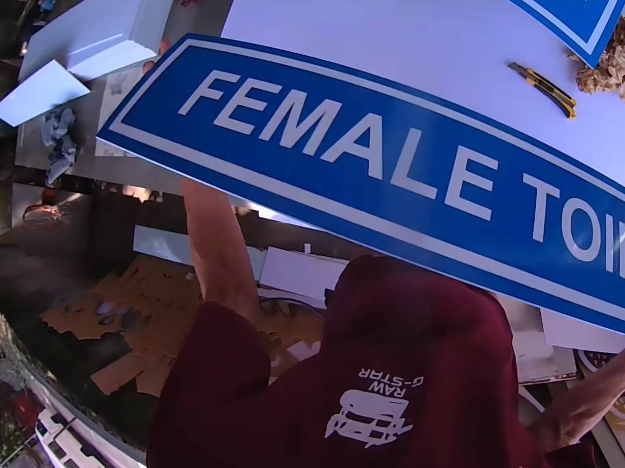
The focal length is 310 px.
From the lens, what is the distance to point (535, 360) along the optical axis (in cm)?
98.7

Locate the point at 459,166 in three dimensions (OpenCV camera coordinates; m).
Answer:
(0.143, -0.068, 0.278)

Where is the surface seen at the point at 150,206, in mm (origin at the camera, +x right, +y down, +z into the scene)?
(-974, -162, 1676)

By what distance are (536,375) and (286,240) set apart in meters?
1.286

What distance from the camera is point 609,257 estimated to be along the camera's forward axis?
0.223 meters

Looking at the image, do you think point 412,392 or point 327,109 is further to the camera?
point 327,109

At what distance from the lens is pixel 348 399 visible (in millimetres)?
236

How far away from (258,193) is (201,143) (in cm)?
9.0

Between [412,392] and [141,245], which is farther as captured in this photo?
[141,245]

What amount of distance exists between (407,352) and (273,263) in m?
1.230

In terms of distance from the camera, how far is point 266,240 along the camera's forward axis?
1.471 meters

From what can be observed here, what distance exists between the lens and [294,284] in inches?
56.93

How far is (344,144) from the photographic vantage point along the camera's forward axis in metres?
0.292

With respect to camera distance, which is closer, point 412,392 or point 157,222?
point 412,392

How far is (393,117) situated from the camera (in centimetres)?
30.4

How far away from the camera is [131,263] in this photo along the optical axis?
1.707 m

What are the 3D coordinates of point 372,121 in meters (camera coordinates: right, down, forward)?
(0.058, -0.116, 0.301)

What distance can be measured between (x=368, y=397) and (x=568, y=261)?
0.773ft

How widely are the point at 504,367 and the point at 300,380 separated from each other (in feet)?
0.748

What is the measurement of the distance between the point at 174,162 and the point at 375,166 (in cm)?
20.4

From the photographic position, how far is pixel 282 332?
126.6 cm
